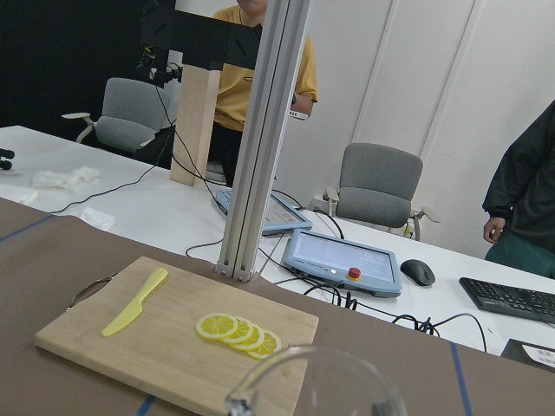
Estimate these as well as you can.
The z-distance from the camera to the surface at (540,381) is 65 centimetres.
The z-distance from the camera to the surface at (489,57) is 221 centimetres.
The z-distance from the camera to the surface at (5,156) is 117 centimetres.
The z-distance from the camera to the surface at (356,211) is 214 centimetres.
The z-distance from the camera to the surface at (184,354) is 52 centimetres.
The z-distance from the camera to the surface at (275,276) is 97 centimetres.
